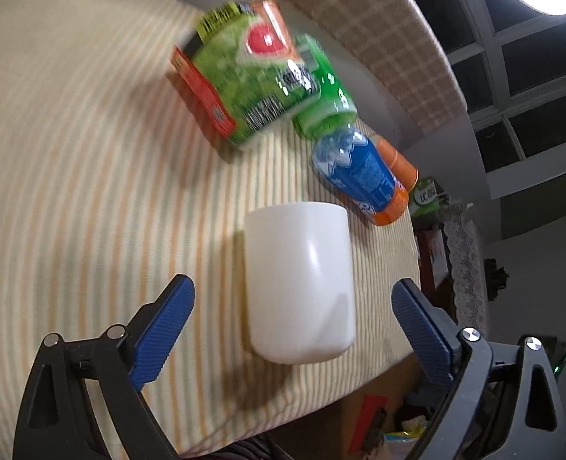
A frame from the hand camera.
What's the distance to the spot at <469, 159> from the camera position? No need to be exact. 63 cm
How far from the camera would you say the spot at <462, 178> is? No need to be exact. 76 cm
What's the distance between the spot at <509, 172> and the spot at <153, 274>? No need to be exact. 221 cm
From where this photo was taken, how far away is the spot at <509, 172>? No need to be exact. 136 cm
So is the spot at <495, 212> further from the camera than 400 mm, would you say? Yes
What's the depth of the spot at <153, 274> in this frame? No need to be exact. 14 cm
